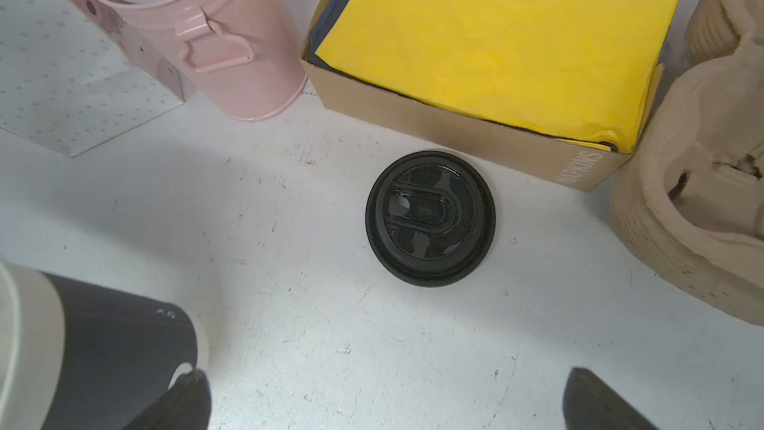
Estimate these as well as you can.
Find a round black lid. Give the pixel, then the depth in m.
column 431, row 218, 0.231 m
